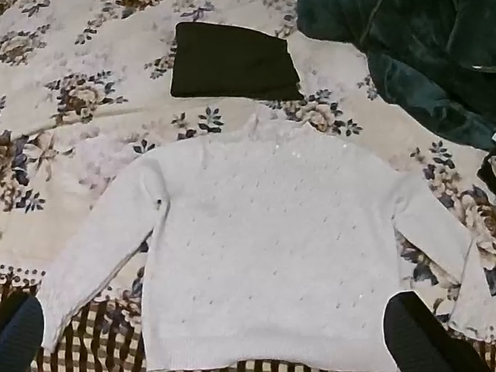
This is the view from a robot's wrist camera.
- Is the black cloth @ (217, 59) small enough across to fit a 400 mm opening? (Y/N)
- Y.
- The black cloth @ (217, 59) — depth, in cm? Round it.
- The black cloth @ (217, 59) sits about 105 cm away.
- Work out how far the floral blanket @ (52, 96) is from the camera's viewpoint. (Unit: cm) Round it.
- Looks like 101 cm.
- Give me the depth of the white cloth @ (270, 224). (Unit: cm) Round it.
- 81 cm.
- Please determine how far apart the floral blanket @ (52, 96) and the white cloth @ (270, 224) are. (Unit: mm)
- Around 635 mm.
